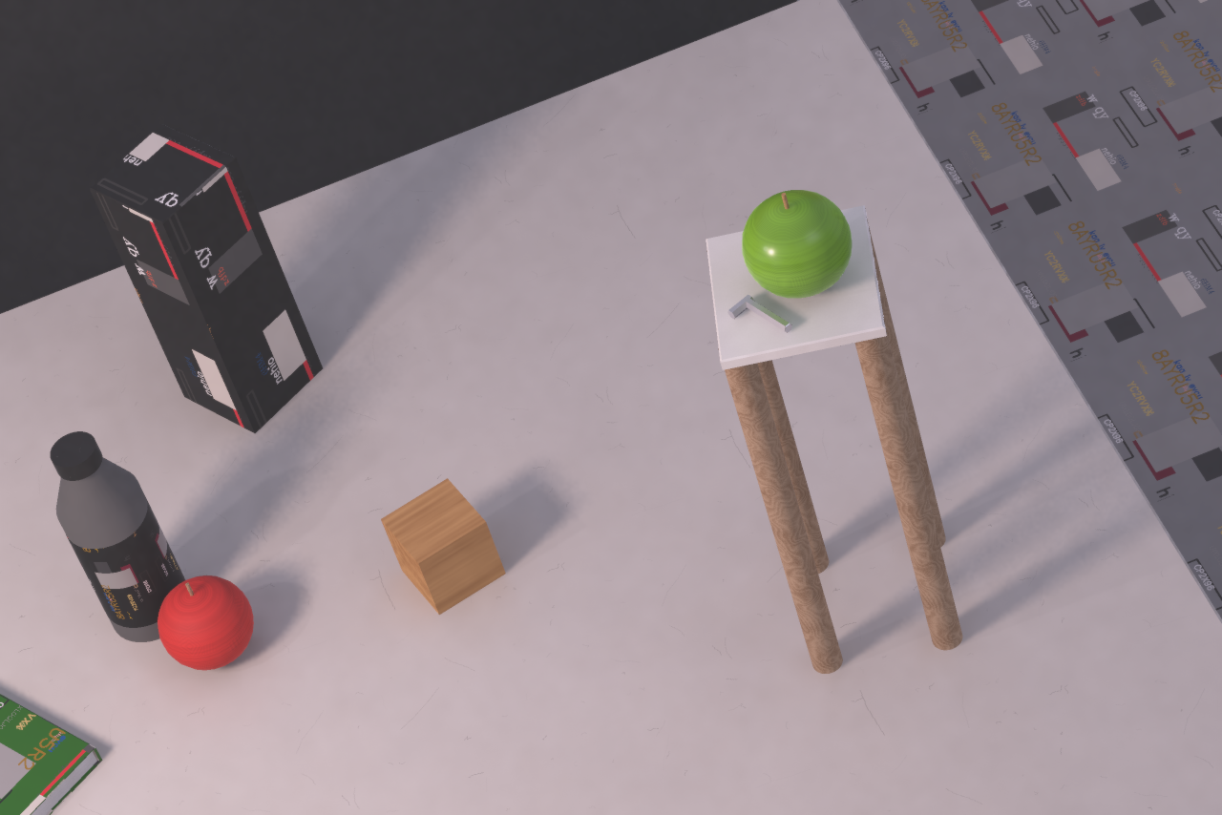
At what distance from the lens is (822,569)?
7.298ft

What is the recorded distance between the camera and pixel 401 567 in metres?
2.304

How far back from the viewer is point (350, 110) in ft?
9.183

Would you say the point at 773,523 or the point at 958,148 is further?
the point at 958,148

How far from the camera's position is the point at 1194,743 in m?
2.070

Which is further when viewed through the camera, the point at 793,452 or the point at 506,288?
the point at 506,288

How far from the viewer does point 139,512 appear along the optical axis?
7.401 ft

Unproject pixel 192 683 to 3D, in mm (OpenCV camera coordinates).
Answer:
(-268, 177, 2283)

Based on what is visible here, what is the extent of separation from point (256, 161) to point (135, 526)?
612mm

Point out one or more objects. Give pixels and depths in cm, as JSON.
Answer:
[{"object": "hex key", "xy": [759, 311], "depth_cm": 198.7}, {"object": "bottle", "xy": [114, 536], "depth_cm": 224.8}]

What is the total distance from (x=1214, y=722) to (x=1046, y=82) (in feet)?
5.262

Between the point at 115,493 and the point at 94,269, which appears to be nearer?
the point at 115,493

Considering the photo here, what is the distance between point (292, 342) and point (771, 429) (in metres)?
0.509

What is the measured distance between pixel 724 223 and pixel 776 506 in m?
0.445

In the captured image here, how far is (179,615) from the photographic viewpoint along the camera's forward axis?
88.73 inches

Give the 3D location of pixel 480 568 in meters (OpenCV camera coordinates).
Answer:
(-0.083, 0.102, 2.272)

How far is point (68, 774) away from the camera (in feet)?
7.333

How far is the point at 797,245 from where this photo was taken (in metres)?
1.953
